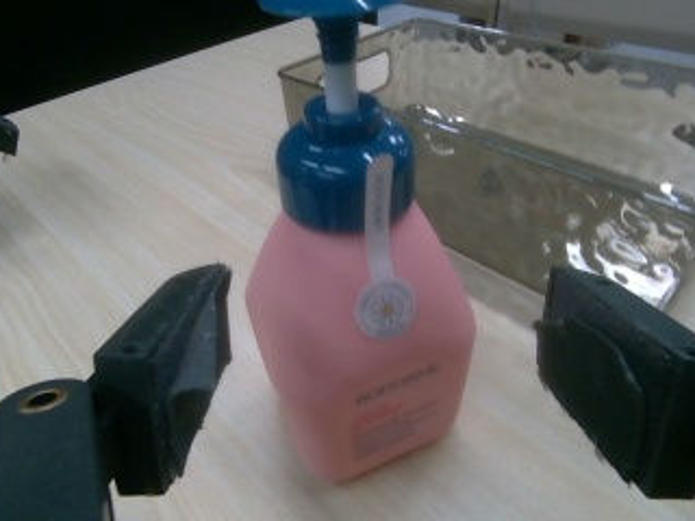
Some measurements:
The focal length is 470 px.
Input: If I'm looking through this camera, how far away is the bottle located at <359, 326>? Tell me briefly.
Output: I'd say 13 centimetres.
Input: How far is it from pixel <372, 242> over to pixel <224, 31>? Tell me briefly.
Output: roughly 125 centimetres
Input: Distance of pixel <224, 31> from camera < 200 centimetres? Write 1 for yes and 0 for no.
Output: 1
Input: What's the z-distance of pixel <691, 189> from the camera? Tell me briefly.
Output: Estimated at 32 centimetres.
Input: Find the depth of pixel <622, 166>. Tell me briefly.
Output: Close to 34 centimetres.
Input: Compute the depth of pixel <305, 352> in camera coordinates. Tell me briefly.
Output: 14 centimetres, roughly.
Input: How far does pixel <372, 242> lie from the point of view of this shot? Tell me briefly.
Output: Close to 12 centimetres.
